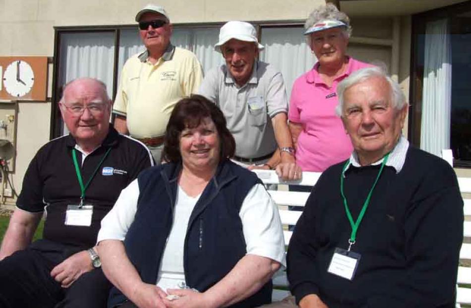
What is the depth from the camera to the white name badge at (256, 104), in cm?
350.2
